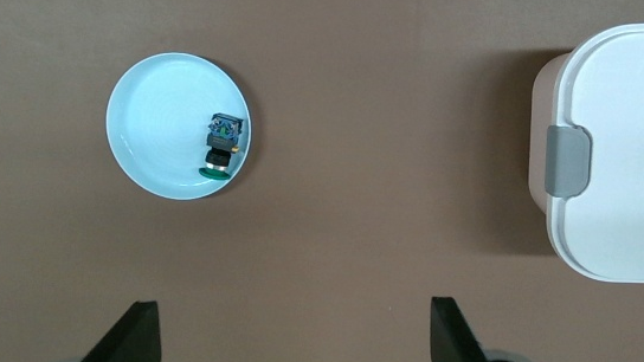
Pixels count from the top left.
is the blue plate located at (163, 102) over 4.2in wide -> Yes
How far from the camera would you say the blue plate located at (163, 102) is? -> The camera is 23.0in from the blue plate located at (163, 102).
